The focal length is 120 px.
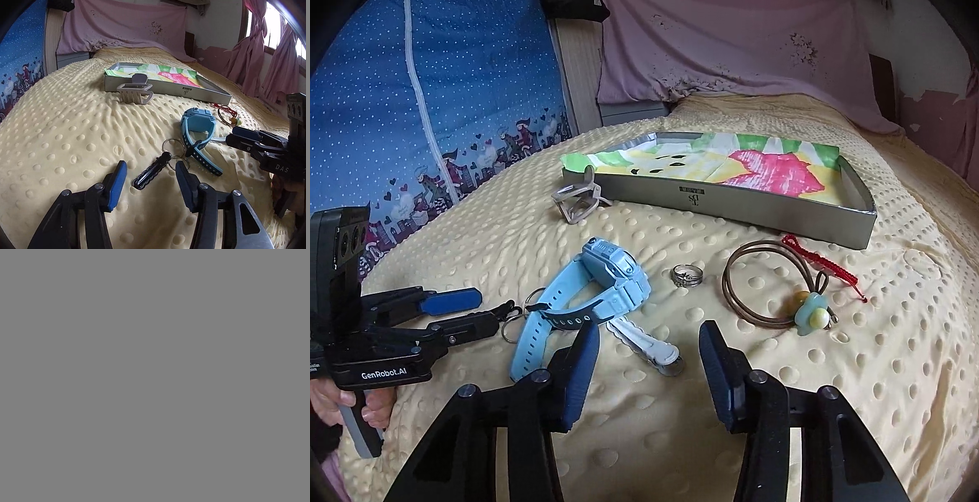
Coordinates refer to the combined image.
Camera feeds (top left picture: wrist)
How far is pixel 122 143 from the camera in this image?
13.3cm

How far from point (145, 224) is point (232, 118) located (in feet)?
0.873

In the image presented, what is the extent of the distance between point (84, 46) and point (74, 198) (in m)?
1.401

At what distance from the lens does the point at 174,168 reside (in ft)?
0.422

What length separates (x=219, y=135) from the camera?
181 mm

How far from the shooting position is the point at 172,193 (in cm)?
10.4

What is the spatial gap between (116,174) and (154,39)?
176.9 cm

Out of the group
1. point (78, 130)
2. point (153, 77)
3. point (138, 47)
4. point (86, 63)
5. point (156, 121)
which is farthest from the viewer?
point (138, 47)

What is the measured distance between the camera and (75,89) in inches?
8.30

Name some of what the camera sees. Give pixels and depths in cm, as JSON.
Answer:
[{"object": "yellow dotted blanket", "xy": [63, 134], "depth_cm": 11.7}, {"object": "black wavy hair clip", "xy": [151, 173], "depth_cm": 11.8}]

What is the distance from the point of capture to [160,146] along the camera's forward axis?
14.6cm

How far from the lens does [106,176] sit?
0.092m

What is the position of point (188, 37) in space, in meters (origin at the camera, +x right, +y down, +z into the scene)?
(0.587, -1.493, 1.312)

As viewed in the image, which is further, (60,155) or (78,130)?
(78,130)

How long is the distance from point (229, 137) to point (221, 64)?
4.629 feet

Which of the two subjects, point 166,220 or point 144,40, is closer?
point 166,220

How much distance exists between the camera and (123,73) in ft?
1.167

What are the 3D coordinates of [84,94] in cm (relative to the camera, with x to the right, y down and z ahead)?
(-13.4, -7.7, 19.9)
